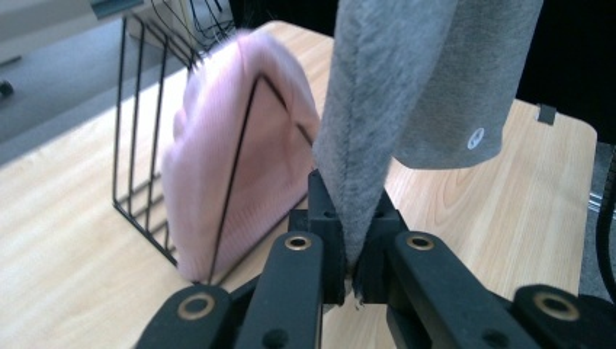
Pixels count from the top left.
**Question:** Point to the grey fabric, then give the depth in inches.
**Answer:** x=392, y=87, 2.8 in

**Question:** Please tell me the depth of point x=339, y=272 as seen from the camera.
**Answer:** 3.2 in

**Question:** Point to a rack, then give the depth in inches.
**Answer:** x=137, y=124, 17.2 in

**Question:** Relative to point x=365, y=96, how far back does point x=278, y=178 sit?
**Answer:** 8.8 in

